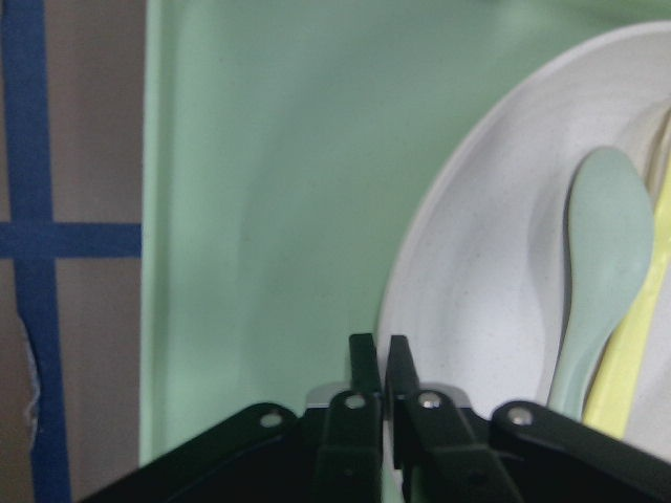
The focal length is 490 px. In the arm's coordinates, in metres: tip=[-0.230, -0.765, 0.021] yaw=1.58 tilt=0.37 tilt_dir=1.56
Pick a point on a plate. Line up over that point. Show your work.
Plate: at (476, 296)
Where the gripper would land: (367, 356)
Gap right in the image: about 0.034 m
Gap up in the image: about 0.021 m
Image right, in the arm's axes = (cos(yaw), sin(yaw)) = (cos(1.58), sin(1.58)) = (-0.009, 1.000)
Image up, in the arm's axes = (-sin(yaw), cos(yaw)) = (-1.000, -0.009)
Move = gap right * image right + gap up * image up = 0.034 * (-0.009, 1.000) + 0.021 * (-1.000, -0.009) = (-0.021, 0.034) m
Target = tip + move = (-0.230, -0.765) + (-0.021, 0.034) = (-0.251, -0.731) m
Distance to move = sqrt((-0.021)^2 + 0.034^2) = 0.040 m
Lined up before the move (within 0.02 m)? 0.040 >= 0.02, so no
